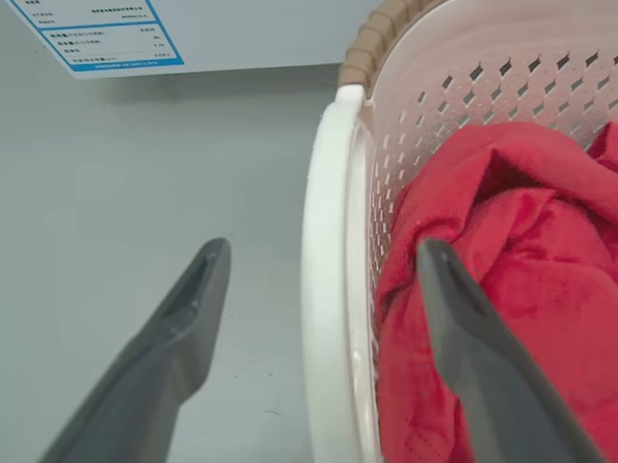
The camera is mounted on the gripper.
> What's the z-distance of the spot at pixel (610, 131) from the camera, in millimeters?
About 213 mm
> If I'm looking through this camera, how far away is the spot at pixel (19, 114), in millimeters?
About 341 mm
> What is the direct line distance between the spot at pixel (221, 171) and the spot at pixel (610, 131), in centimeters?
About 22.1 cm
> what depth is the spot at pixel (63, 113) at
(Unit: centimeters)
About 33.9 cm
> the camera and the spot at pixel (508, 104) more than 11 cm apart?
Yes
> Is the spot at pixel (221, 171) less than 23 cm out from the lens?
No
